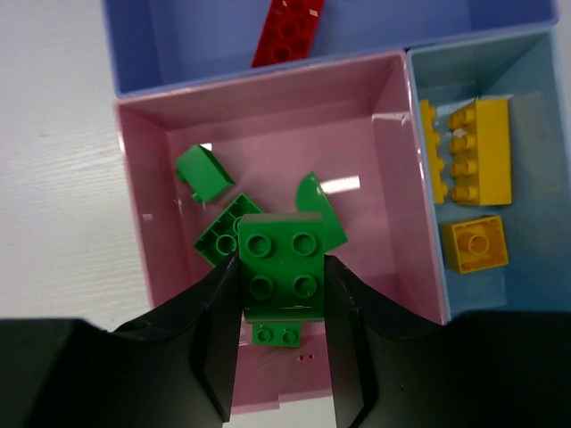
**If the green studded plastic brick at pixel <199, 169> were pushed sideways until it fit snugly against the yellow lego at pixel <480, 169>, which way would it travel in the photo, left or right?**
right

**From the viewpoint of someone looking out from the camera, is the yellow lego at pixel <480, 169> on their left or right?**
right

